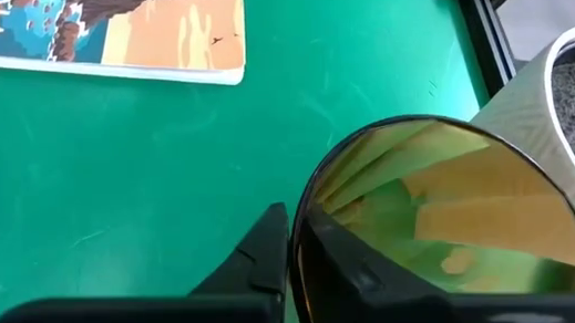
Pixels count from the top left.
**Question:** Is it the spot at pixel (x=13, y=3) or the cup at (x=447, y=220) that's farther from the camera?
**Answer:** the spot at pixel (x=13, y=3)

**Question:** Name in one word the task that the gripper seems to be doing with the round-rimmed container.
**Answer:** Grasping

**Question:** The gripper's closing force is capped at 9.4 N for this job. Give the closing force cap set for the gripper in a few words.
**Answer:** 9.4 N

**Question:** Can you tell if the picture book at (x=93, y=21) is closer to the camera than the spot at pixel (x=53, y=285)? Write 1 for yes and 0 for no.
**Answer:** 0

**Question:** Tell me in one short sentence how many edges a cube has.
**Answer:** A cube has twelve edges.

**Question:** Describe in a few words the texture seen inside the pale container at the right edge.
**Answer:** Speckled dark grey

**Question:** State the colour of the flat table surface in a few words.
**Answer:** Bright green

